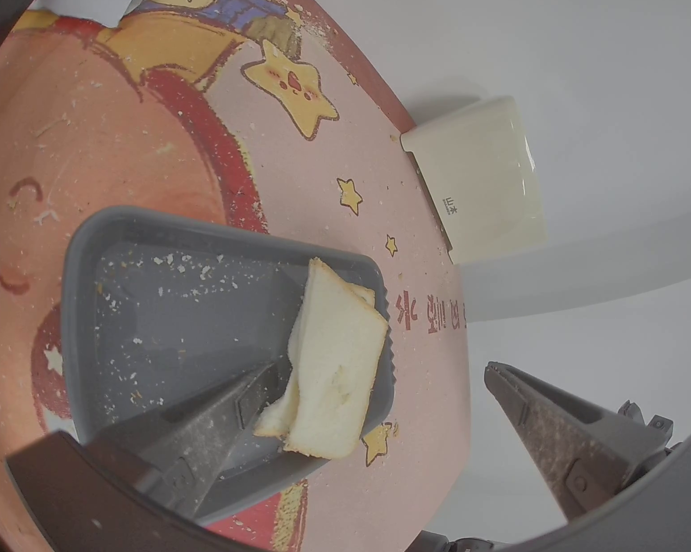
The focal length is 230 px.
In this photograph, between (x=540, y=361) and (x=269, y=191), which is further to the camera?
(x=540, y=361)

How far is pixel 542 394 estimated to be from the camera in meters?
0.06

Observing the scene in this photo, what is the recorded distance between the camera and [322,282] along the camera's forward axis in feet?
0.35

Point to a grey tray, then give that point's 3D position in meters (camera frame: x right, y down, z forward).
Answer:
(168,297), at (-0.063, 0.009, 0.073)

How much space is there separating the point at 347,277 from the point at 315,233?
3.4cm

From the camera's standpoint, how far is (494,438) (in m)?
0.68

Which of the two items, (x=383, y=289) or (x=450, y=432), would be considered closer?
(x=383, y=289)

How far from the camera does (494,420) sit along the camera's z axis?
703 millimetres

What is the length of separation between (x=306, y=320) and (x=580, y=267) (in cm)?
120.8

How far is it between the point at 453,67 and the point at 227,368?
0.43 metres

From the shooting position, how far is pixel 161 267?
0.237 ft

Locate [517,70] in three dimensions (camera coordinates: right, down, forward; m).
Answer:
(0.259, -0.318, 0.216)

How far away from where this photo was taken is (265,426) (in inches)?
3.33

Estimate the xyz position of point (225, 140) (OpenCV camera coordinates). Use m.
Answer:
(-0.061, -0.065, 0.098)

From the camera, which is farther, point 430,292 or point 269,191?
point 430,292

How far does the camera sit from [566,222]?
2.098 ft

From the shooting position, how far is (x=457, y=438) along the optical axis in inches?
11.10

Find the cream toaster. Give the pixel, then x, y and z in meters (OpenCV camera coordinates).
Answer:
[480,180], at (0.177, -0.125, 0.261)

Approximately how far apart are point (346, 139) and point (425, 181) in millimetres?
160
